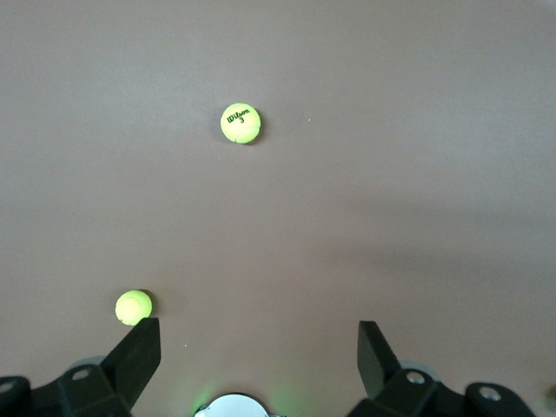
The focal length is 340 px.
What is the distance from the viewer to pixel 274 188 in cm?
64.6

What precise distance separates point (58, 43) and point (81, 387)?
70.9 cm

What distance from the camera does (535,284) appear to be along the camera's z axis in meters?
0.665

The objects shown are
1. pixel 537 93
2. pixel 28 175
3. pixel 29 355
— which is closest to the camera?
pixel 537 93

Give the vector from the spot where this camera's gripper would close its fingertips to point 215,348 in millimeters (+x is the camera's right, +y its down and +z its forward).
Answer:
(-128, 230, 554)

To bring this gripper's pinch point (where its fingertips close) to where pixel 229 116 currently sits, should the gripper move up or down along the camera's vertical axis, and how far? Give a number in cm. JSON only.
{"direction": "up", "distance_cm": 22.3}

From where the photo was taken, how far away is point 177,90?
618mm

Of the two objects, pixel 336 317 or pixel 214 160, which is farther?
pixel 336 317

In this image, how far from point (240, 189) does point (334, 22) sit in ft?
1.125

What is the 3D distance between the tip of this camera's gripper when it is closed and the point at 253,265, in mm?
517

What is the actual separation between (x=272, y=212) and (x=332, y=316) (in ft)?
0.819

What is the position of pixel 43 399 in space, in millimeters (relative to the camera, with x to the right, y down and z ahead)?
(-74, 58, 104)

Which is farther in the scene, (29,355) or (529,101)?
(29,355)

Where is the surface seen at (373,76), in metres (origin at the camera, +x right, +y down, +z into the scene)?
(0.165, -0.242, 0.600)

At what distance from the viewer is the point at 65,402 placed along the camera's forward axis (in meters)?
0.098

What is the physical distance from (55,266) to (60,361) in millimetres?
225

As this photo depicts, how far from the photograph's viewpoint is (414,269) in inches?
26.24

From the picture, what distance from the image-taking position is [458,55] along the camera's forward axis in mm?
587

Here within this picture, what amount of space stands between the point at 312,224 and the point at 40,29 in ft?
2.008

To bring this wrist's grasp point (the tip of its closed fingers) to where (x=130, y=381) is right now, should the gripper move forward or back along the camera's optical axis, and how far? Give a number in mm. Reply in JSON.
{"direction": "back", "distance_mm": 36}

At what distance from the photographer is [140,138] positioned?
2.090 feet

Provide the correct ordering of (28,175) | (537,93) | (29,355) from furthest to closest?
(29,355) > (28,175) > (537,93)

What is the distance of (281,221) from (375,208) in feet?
0.596

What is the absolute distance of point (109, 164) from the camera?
64.9cm

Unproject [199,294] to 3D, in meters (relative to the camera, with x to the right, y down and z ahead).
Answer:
(-0.168, 0.171, 0.695)

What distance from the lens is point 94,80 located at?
2.032ft

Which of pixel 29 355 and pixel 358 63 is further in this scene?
pixel 29 355
